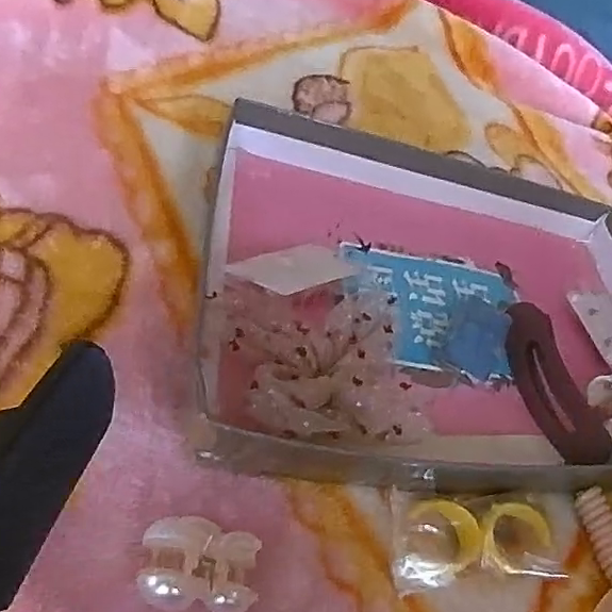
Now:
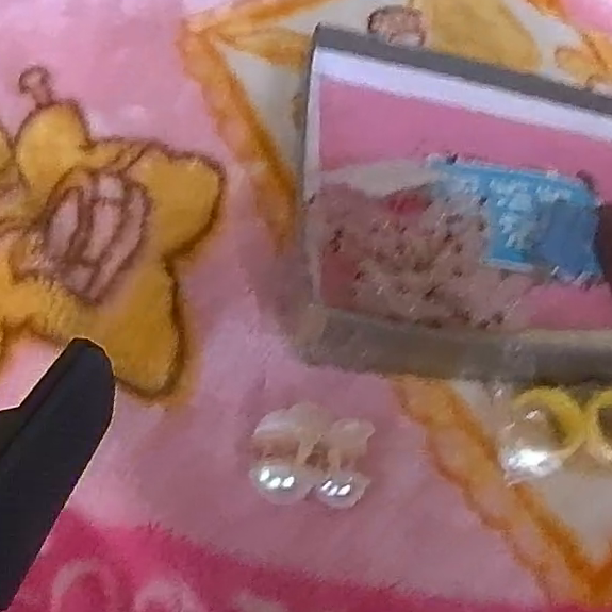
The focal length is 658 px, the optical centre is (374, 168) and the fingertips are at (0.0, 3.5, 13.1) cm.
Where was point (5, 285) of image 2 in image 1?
out of view
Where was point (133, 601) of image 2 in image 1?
out of view
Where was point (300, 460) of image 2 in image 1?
[187, 571]
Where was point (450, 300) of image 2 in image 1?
[348, 411]
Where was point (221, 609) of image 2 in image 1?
out of view
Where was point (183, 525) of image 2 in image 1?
out of view
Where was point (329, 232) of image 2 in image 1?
[229, 330]
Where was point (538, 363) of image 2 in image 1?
[435, 477]
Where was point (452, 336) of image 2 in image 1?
[348, 450]
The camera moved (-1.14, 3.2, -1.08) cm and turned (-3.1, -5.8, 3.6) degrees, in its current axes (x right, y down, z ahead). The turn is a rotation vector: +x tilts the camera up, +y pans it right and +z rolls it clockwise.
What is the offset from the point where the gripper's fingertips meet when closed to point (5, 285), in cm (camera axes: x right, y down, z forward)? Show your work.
Same point in image 1: out of view, so can't triangulate
Estimated depth ≈ 24.8 cm
Right of the camera ≈ -15.9 cm
Down from the camera ≈ 5.1 cm
Offset = (right, down, depth) - fingertips = (-15.9, 5.1, 24.8) - (0.0, 3.5, 13.1) = (-15.9, 1.6, 11.7) cm
Between the fingers? no
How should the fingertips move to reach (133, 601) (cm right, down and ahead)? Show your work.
Same point in image 1: out of view, so can't triangulate
Estimated depth ≈ 17.3 cm
Right of the camera ≈ -8.0 cm
Down from the camera ≈ 14.4 cm
Offset = (right, down, depth) - fingertips = (-8.0, 14.4, 17.3) - (0.0, 3.5, 13.1) = (-8.0, 10.9, 4.2) cm
Between the fingers? no
